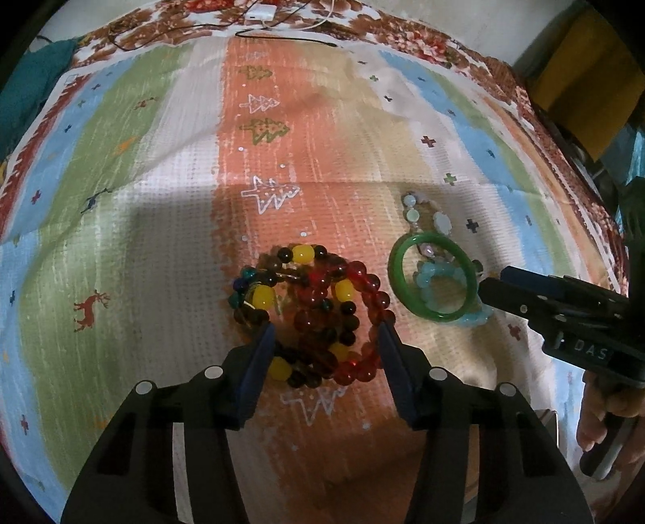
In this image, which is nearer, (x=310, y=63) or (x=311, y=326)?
(x=311, y=326)

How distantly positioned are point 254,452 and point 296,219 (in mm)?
152

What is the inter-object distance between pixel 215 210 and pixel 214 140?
0.065 meters

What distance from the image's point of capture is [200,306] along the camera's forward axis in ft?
0.433

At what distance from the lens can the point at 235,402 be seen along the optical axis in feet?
0.206

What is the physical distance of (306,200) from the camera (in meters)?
0.179

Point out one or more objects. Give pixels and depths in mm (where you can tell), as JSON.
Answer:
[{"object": "pale charm bracelet", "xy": [441, 222]}, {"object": "striped cloth", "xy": [161, 161], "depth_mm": 149}, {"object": "dark-and-yellow strand", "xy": [300, 253]}, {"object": "aqua bracelet", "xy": [429, 277]}, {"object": "floral bedspread", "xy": [423, 44]}, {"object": "red strand", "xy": [369, 290]}]

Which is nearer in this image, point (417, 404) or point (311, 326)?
point (417, 404)

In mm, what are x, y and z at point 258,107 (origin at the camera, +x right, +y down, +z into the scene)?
(-71, -166, 213)

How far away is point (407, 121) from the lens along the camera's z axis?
0.865ft

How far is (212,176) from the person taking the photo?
0.536 feet

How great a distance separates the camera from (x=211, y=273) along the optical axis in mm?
141

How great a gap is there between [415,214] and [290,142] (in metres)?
0.126

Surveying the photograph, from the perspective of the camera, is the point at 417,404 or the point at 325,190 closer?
the point at 417,404

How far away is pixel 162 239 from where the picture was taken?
138 millimetres

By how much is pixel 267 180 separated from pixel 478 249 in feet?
0.669

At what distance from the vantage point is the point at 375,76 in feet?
1.032

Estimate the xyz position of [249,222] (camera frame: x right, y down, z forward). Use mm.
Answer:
(-52, -29, 161)
